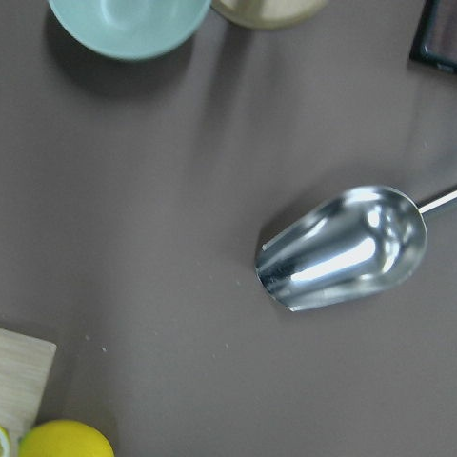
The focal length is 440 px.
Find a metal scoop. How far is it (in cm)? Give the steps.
Location: (359, 245)
Edges: (359, 186), (387, 288)
Span in the image = √((387 − 359)² + (288 − 186)²) = 106 px
Physical span ≈ 9.5 cm
Depth = focal length × physical span / span in the image = 440 × 9.5 / 106 = 39.4 cm
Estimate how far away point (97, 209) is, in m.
0.406
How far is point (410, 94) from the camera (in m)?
0.416
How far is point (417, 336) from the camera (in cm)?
43.2
